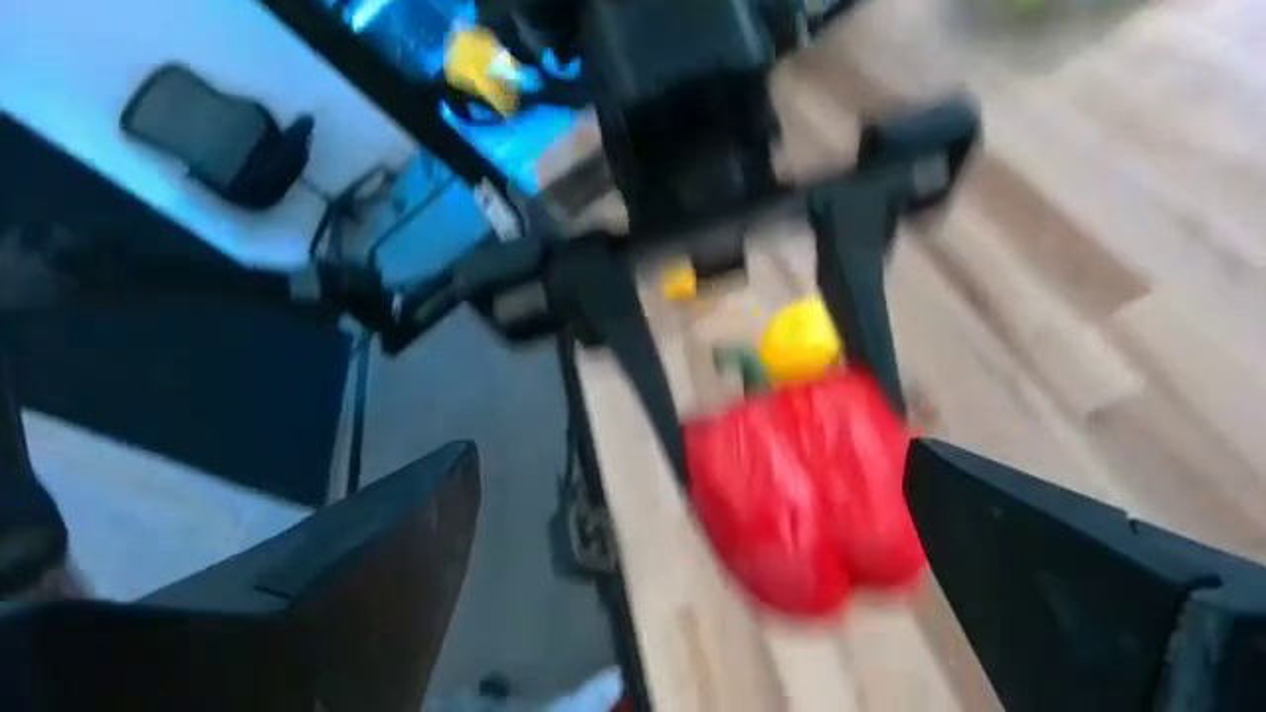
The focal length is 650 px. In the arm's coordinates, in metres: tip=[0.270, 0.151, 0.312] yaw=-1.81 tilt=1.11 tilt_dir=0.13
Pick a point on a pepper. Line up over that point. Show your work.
Pepper: at (804, 485)
Where the gripper would land: (902, 608)
Offset right in the image ≈ -0.011 m
Offset up in the image ≈ 0.027 m
Image right, in the arm's axes = (cos(yaw), sin(yaw)) = (cos(-1.81), sin(-1.81)) = (-0.237, -0.972)
Image up, in the arm's axes = (-sin(yaw), cos(yaw)) = (0.972, -0.237)
Move = offset right · image right + offset up · image up = -0.011 · (-0.237, -0.972) + 0.027 · (0.972, -0.237) = (0.029, 0.004) m
New position = tip + move = (0.270, 0.151) + (0.029, 0.004) = (0.299, 0.155) m
Length of the move = √(0.029² + 0.004²) = 0.029 m
Lined up before the move (within 0.02 m)? 0.029 ≥ 0.02, so no
